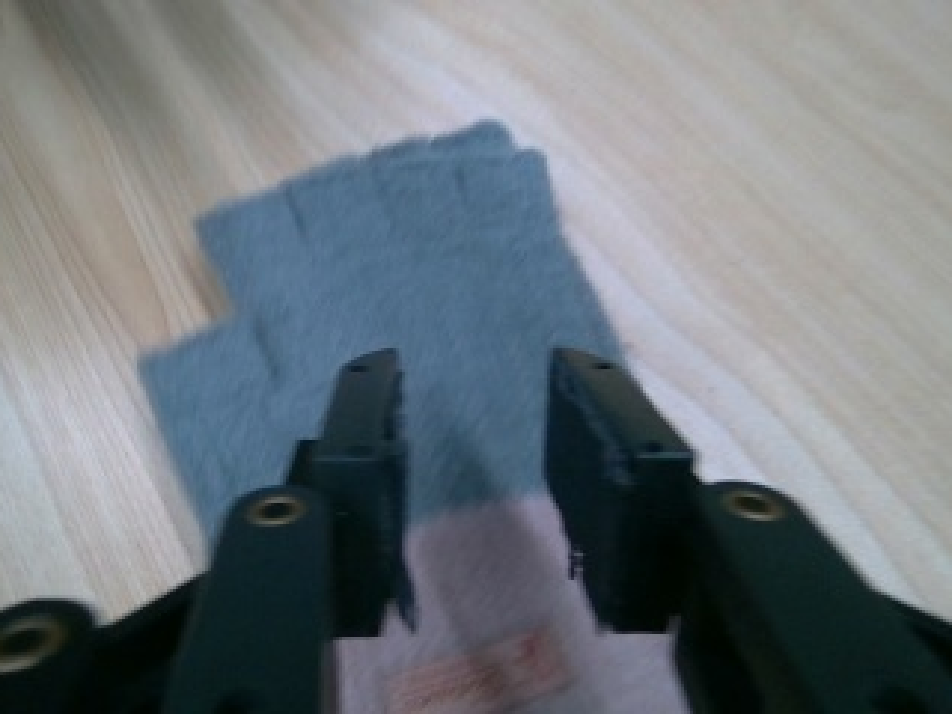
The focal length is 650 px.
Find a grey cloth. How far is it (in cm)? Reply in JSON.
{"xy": [400, 251], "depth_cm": 17.1}
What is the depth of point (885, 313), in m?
0.179
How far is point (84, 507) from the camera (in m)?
0.158
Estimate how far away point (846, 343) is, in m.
0.176
